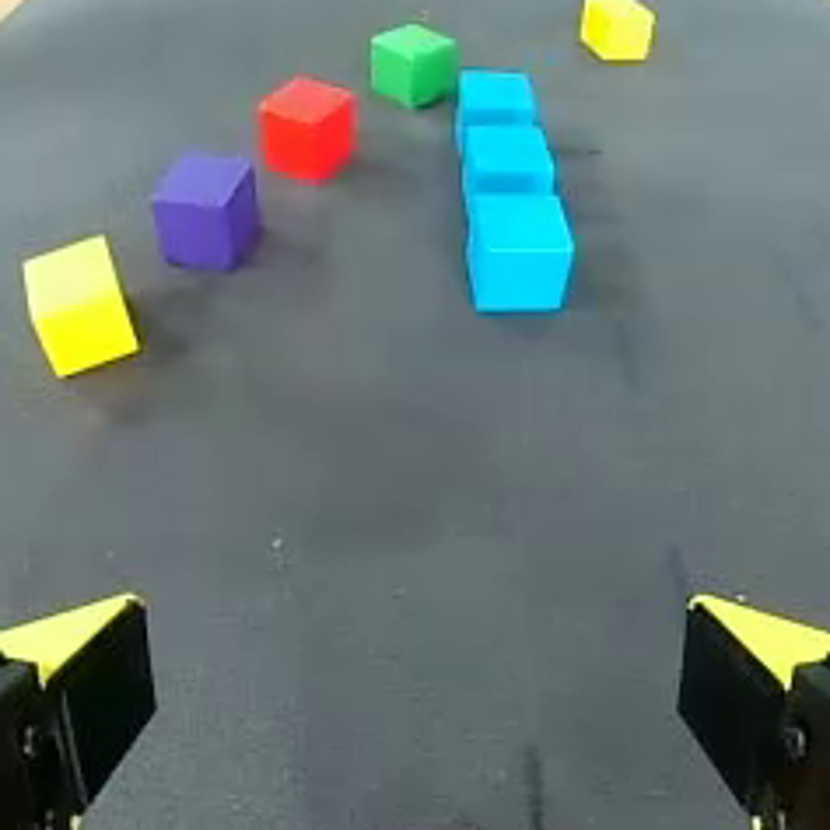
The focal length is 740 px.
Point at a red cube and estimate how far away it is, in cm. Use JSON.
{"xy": [306, 120], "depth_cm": 28.2}
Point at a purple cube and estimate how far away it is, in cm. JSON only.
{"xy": [204, 197], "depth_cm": 24.4}
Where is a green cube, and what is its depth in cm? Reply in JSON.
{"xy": [415, 61], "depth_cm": 32.9}
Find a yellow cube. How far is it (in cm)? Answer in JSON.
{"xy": [75, 288], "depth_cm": 21.2}
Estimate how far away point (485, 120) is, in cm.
30.1
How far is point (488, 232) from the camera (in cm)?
24.0
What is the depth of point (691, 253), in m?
0.286
